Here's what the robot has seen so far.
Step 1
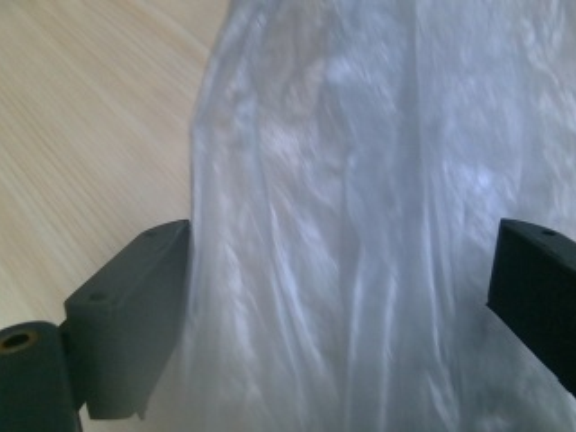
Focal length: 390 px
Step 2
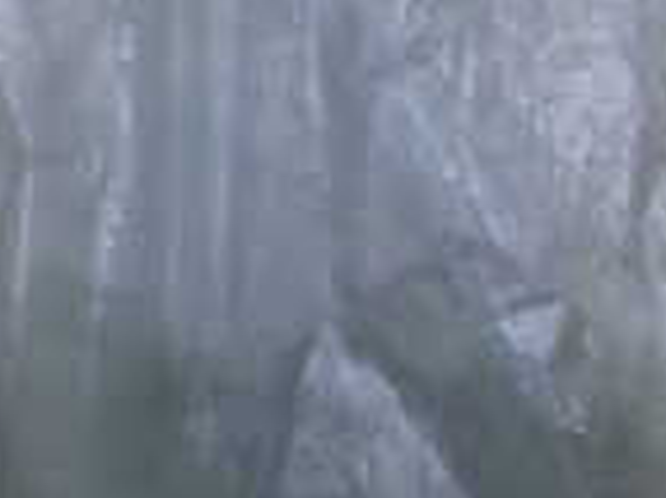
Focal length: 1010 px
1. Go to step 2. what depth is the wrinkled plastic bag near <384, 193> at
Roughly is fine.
Approximately 129 millimetres.
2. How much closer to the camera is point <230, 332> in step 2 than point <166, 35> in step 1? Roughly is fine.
43 millimetres.
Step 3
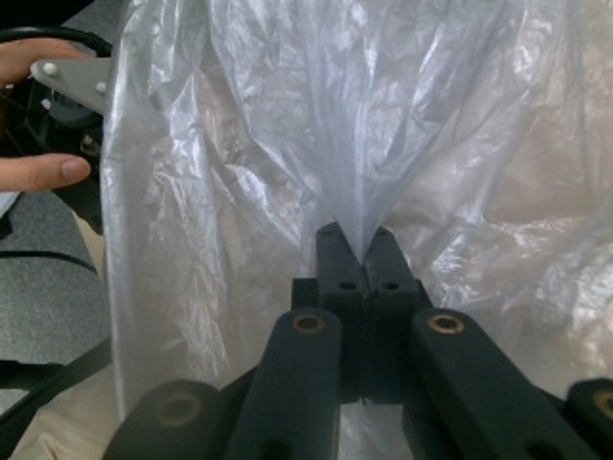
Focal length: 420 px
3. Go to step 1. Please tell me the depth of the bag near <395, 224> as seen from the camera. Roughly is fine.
Approximately 126 millimetres.
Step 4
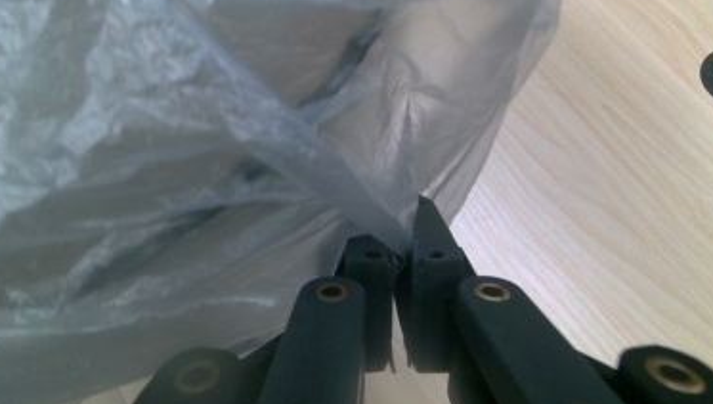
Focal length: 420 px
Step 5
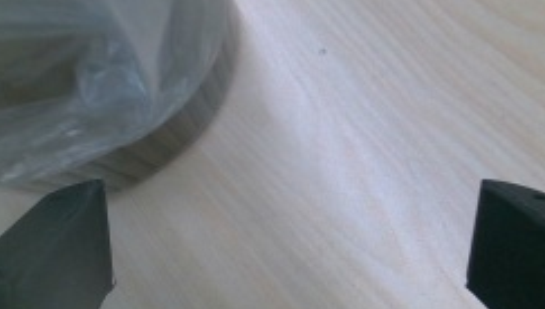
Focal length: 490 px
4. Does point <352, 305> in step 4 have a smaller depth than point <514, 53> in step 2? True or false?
True.
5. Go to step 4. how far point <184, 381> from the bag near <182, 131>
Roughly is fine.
Approximately 154 millimetres.
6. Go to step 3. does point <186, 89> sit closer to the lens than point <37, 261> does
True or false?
True.
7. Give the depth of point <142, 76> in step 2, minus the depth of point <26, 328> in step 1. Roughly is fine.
65 millimetres.
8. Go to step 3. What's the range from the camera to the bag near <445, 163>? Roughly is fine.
Approximately 162 millimetres.
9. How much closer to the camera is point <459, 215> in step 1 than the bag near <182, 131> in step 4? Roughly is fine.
63 millimetres.
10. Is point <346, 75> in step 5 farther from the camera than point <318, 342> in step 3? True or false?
True.
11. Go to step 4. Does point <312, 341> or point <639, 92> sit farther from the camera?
Point <639, 92>.
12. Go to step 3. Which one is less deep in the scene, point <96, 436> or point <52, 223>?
Point <96, 436>.
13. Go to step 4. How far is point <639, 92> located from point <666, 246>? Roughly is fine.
Approximately 118 millimetres.
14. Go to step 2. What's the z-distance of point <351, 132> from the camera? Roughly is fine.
Approximately 129 millimetres.
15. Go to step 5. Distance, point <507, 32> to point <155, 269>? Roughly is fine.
Approximately 208 millimetres.
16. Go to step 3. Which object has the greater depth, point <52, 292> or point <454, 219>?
Point <52, 292>.
